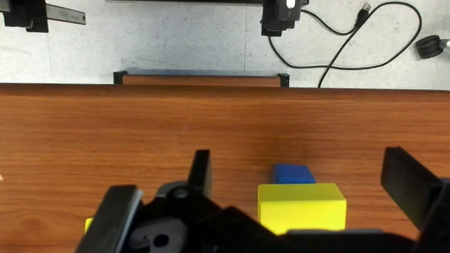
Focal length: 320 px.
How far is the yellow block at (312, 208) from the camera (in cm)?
21.1
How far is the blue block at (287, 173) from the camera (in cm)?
26.4
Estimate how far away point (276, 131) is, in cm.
27.3
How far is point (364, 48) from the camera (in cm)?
95.9
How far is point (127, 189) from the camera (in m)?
0.112
